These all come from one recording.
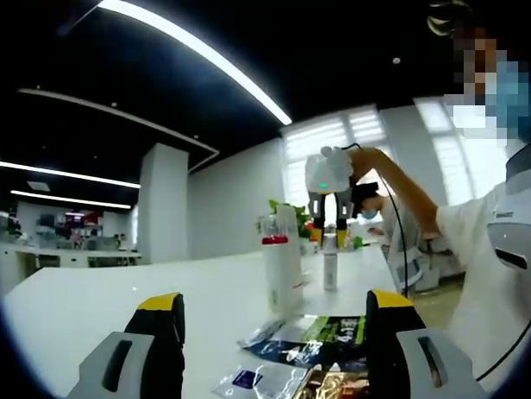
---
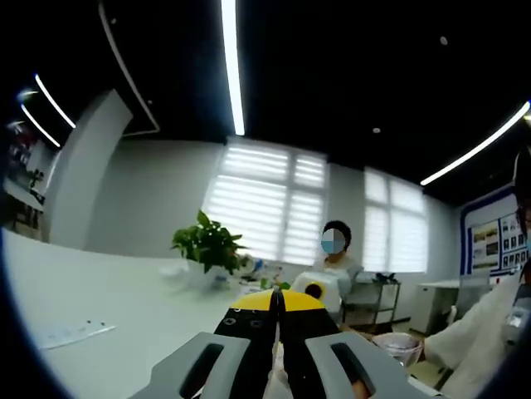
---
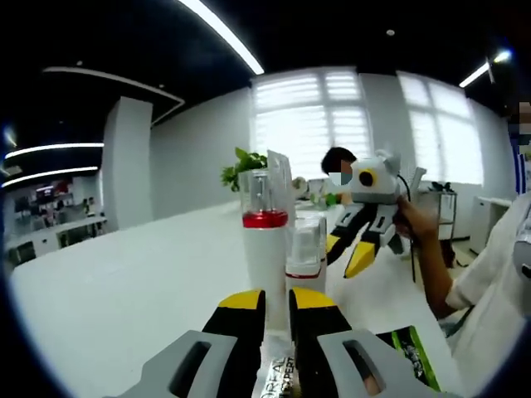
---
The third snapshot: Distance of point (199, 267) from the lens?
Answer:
0.33 m
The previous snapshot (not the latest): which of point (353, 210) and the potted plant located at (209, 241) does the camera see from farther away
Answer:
Point (353, 210)
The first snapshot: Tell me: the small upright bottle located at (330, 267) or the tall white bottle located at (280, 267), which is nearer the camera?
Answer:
The tall white bottle
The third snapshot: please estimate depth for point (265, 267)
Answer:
0.15 m
